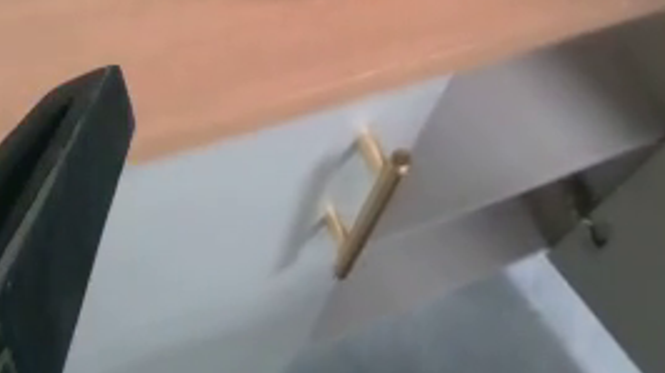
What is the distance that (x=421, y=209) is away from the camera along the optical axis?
70.0cm

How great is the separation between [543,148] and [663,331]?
1.003ft

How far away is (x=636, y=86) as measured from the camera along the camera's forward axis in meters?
0.808

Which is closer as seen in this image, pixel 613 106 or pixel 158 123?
pixel 158 123

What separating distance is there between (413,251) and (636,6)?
26.25 inches

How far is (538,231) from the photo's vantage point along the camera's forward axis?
103.2 centimetres

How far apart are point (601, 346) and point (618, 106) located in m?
0.453

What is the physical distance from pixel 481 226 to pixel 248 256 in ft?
1.867

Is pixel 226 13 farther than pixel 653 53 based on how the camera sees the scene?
No

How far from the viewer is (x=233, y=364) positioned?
75.5cm

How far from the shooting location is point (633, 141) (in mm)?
778

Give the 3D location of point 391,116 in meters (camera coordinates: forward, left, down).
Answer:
(0.386, -0.028, -0.034)

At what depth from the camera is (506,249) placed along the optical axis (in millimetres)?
1015

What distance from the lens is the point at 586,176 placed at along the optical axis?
0.915 metres

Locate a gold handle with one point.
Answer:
[371, 211]

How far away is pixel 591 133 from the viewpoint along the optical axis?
77.5cm

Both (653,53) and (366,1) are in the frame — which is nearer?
(366,1)

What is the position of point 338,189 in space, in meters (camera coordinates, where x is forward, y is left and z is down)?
(0.453, -0.004, 0.000)
